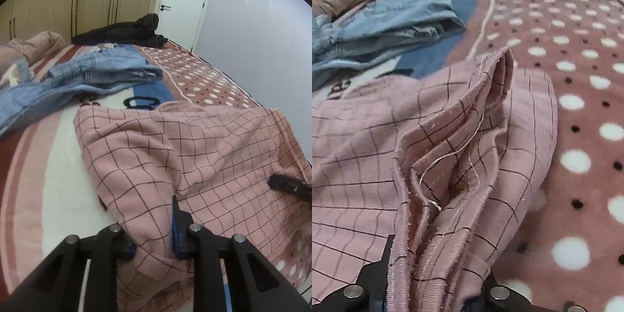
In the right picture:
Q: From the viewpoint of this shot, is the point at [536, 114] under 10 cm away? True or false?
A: false
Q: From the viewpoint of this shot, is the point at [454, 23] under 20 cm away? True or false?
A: false
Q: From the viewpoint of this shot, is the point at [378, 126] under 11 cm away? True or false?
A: false
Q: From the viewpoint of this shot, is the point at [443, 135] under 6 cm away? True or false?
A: false
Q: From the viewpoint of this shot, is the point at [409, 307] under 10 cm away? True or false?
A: true
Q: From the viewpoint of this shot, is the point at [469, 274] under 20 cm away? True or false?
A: true
